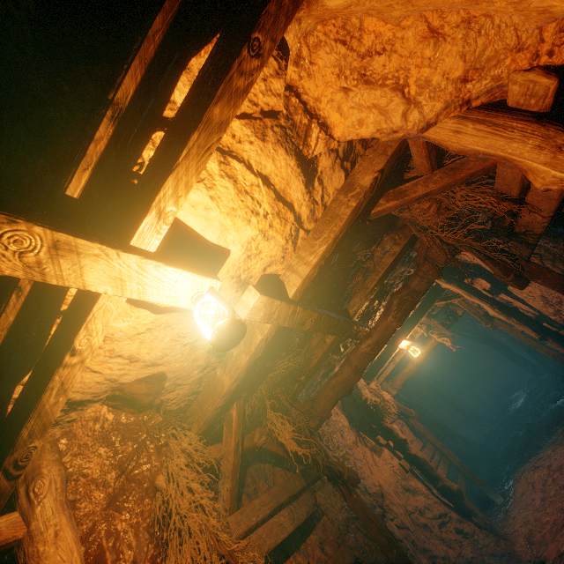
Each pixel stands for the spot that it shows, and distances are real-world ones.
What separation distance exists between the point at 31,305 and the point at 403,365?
14.3 m

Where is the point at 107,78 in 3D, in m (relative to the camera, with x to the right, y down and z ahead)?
(-0.85, -0.99, 1.37)

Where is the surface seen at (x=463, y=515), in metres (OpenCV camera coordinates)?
(4.04, 5.18, 6.27)

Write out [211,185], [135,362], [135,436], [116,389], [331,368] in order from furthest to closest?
[331,368] > [135,436] > [116,389] > [135,362] > [211,185]

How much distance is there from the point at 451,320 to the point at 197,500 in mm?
9636

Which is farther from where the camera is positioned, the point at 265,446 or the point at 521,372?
the point at 521,372

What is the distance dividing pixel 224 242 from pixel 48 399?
156 cm

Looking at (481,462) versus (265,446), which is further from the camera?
(481,462)

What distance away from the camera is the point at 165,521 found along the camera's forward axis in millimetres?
2586

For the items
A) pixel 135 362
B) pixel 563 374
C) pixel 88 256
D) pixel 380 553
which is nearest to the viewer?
pixel 88 256

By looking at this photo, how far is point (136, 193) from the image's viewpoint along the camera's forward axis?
1639 millimetres

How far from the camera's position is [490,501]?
8.39 m

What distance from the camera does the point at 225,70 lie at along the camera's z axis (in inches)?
55.5

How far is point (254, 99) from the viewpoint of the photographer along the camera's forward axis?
2057 millimetres

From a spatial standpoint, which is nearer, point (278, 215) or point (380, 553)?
point (278, 215)

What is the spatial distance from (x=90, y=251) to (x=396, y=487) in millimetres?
7727

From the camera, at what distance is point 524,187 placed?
99.3 inches

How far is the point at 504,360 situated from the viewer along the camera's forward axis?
19469mm

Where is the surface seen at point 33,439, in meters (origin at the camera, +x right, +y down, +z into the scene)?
(-1.64, 1.04, 1.86)

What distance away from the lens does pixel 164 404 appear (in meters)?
3.32

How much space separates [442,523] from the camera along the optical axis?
19.9ft

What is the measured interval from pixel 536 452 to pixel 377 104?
37.3 ft

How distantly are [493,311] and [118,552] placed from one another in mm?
7970
